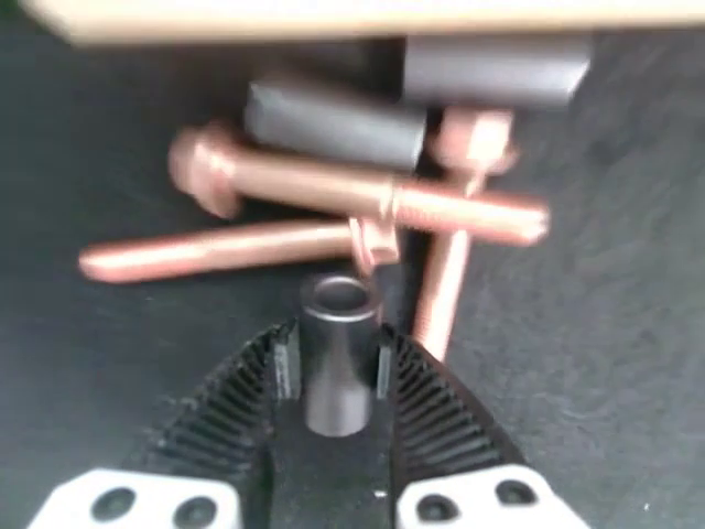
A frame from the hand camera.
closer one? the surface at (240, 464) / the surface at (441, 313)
the surface at (240, 464)
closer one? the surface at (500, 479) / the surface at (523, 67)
the surface at (500, 479)
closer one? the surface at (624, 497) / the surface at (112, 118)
the surface at (112, 118)
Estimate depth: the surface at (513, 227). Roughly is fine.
13 cm
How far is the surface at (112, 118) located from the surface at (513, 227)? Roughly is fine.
12 cm
